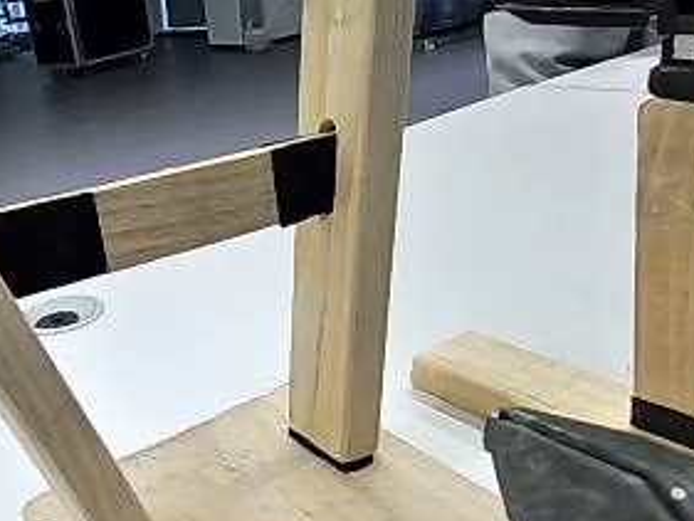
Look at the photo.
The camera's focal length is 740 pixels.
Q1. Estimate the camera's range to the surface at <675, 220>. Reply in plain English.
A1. The surface at <675, 220> appears at a camera distance of 26.2 centimetres.

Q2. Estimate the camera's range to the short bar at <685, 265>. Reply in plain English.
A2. The short bar at <685, 265> sits 26.4 centimetres from the camera.

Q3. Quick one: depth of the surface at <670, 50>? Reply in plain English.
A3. The z-distance from the camera to the surface at <670, 50> is 23.6 centimetres.

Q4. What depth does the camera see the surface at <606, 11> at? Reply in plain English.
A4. The surface at <606, 11> has a depth from the camera of 24.2 centimetres.

